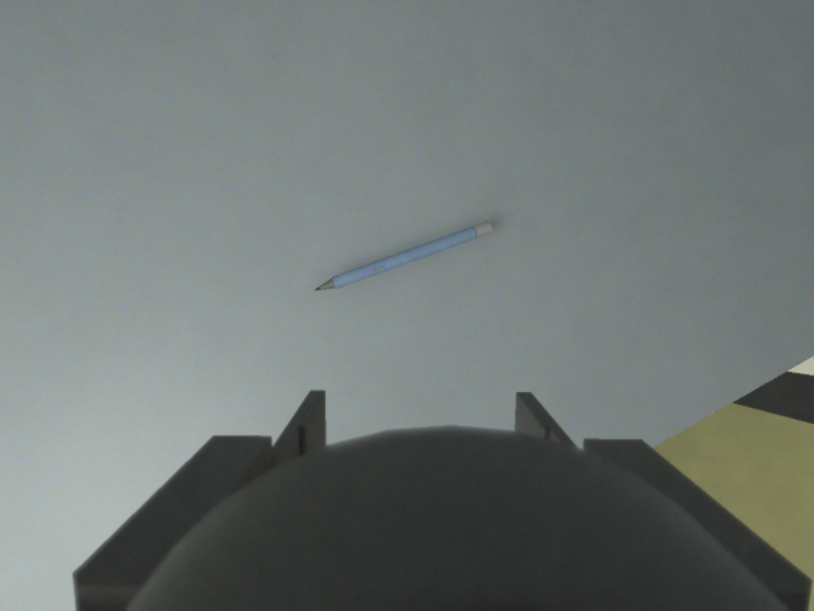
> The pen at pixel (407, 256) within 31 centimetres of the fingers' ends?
Yes
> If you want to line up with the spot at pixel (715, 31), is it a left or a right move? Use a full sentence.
The side of the gripper that the spot at pixel (715, 31) is on is the right.
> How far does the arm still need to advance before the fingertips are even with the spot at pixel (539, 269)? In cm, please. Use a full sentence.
In the pointing direction, the distance still to close between the jaws and the spot at pixel (539, 269) is 19.4 centimetres.
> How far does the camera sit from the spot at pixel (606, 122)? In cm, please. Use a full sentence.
The spot at pixel (606, 122) lies at roughly 34.5 centimetres from the camera.
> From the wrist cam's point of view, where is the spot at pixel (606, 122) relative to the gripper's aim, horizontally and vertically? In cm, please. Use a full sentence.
The in-plane displacement between the gripper axis and the spot at pixel (606, 122) amounts to 14.7 centimetres to the right and 15.2 centimetres up.
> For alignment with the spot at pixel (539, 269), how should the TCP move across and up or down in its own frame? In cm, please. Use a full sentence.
Depth aside, aligning with the spot at pixel (539, 269) needs a move of 9.6 centimetres to the right and 4.1 centimetres up.
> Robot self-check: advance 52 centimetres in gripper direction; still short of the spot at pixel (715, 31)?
No
